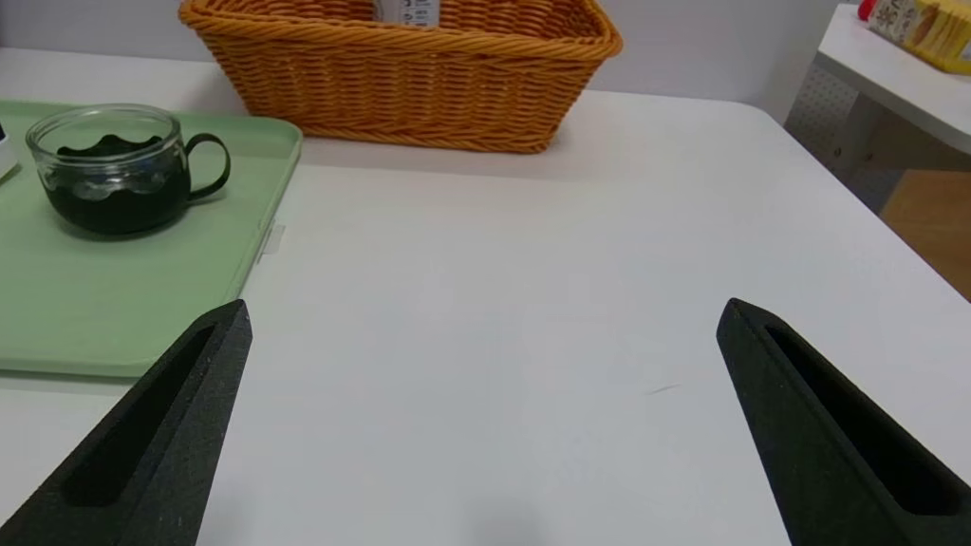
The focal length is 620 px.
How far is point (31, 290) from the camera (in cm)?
30.3
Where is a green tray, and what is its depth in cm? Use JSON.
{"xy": [4, 292], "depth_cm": 30.0}
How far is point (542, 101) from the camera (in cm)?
42.6
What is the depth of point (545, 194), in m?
0.421
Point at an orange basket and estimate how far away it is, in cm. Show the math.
Pixel: (468, 84)
Edges: (228, 76), (590, 76)
Apparent size = 590 - 228 = 362 px
Physical size ≈ 25.0 cm
Depth = focal length * physical size / apparent size = 620 * 25.0 / 362 = 42.8 cm
